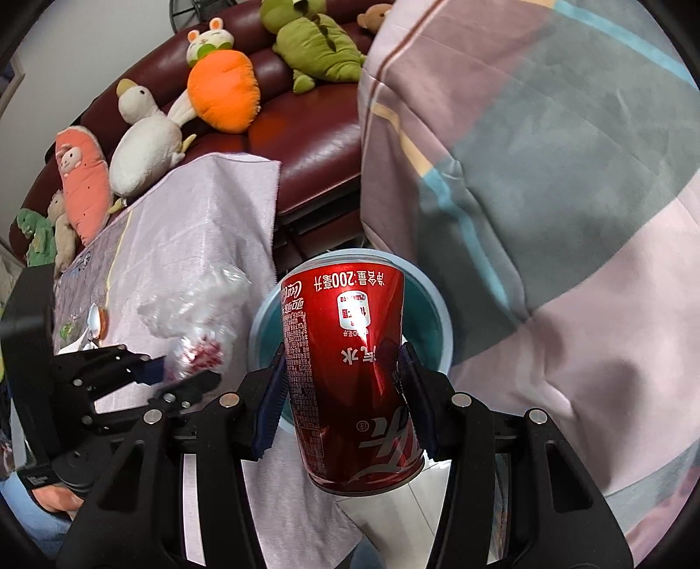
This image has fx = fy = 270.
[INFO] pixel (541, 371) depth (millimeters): 106
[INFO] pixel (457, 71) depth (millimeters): 169
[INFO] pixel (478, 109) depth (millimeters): 163
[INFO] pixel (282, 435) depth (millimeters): 264
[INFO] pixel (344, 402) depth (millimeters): 88
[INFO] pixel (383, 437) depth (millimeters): 85
